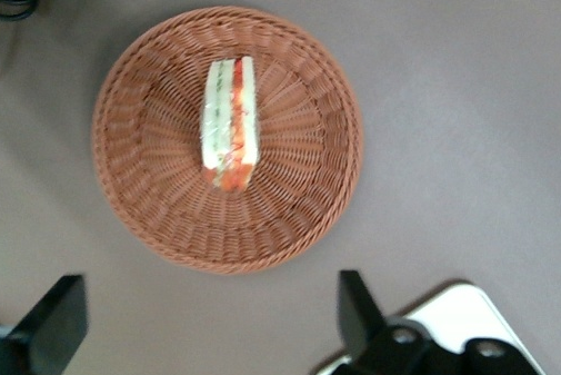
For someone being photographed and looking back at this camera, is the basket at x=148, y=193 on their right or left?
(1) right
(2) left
1
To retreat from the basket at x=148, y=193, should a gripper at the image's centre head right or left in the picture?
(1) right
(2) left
1
